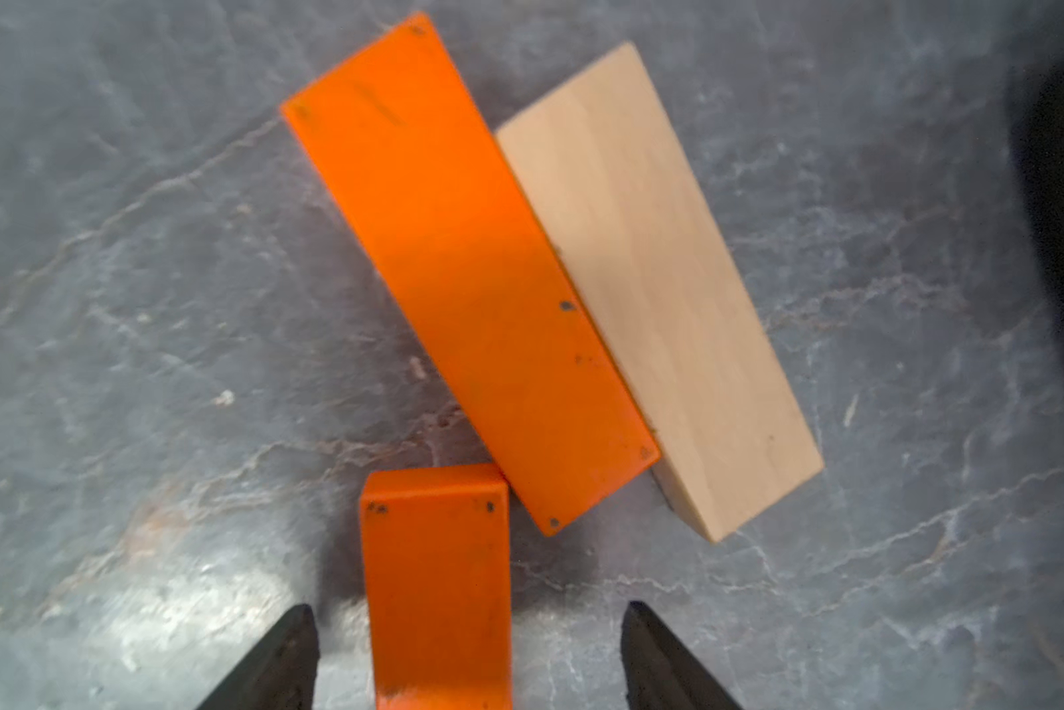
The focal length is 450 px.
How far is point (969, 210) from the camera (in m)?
0.107
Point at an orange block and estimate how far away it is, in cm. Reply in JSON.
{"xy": [385, 120], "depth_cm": 7.8}
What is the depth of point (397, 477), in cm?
9.3
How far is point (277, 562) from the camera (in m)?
0.099
